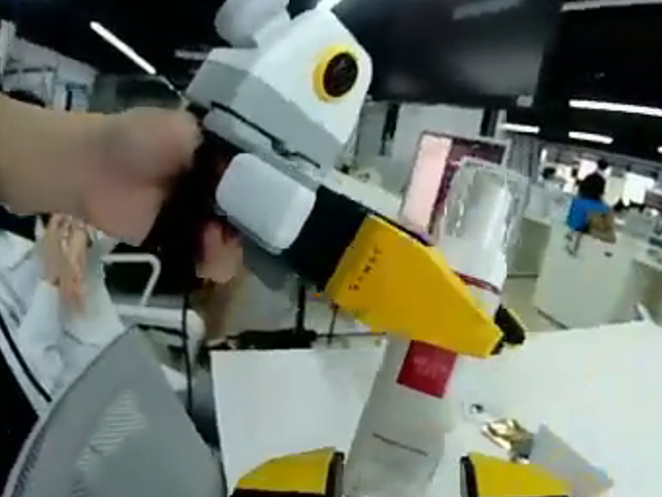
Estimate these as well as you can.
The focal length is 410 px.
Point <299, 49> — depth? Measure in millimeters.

163 mm

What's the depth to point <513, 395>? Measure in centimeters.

56.2 cm

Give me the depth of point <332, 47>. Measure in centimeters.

17.2 cm

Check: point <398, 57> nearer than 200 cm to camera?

yes

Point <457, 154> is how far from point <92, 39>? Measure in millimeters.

5903 mm

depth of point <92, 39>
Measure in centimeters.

448.9 cm

